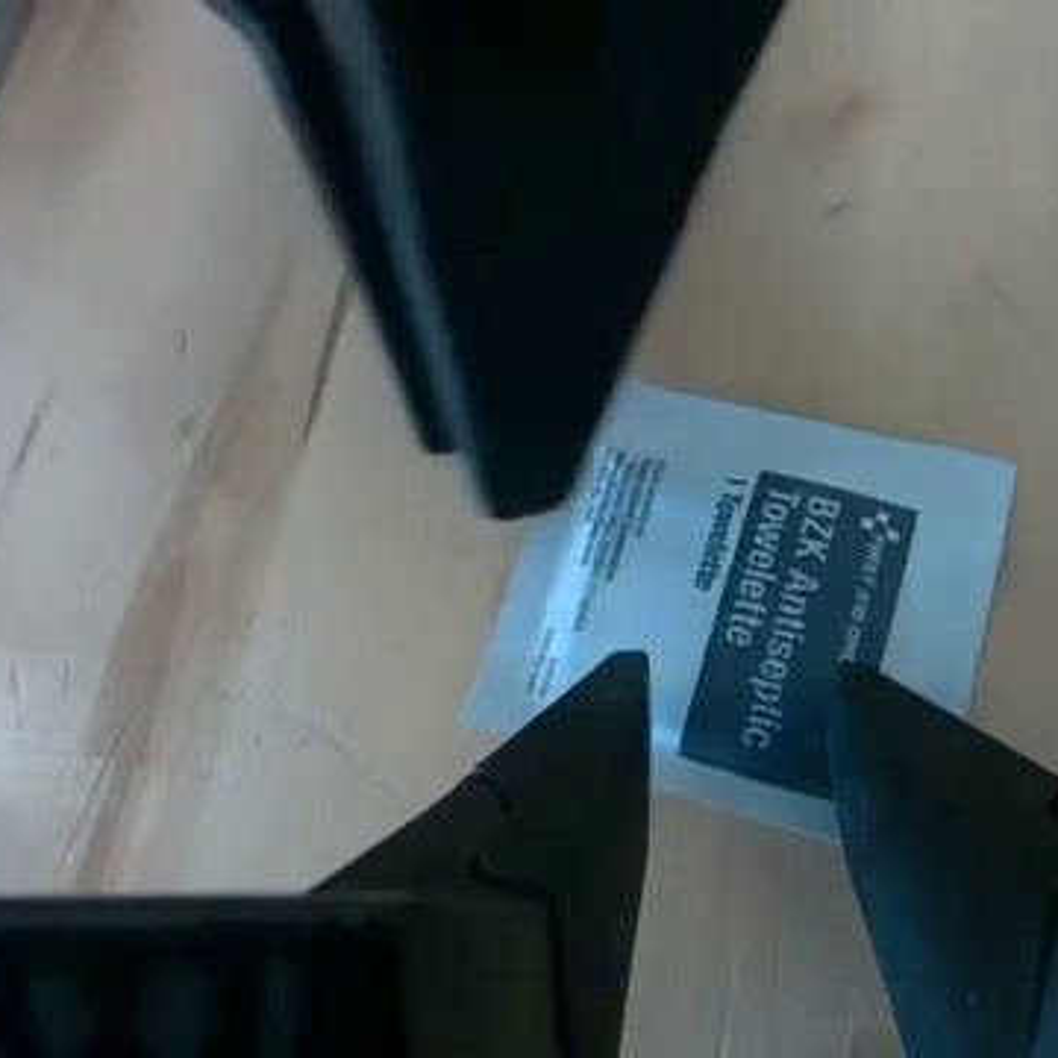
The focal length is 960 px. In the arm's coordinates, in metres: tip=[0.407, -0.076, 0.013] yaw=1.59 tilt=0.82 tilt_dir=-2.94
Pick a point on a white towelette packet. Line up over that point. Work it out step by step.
White towelette packet: at (747, 601)
Where the gripper would land: (738, 708)
Gap right in the image ≈ 0.001 m
Gap up in the image ≈ 0.013 m
Image right, in the arm's axes = (cos(yaw), sin(yaw)) = (cos(1.59), sin(1.59)) = (-0.019, 1.000)
Image up, in the arm's axes = (-sin(yaw), cos(yaw)) = (-1.000, -0.019)
Move = gap right · image right + gap up · image up = 0.001 · (-0.019, 1.000) + 0.013 · (-1.000, -0.019) = (-0.013, 0.001) m
Goal = tip + move = (0.407, -0.076) + (-0.013, 0.001) = (0.394, -0.075) m
Distance to move = √((-0.013)² + 0.001²) = 0.013 m
Lined up already (within 0.02 m)? 0.013 < 0.02, so yes
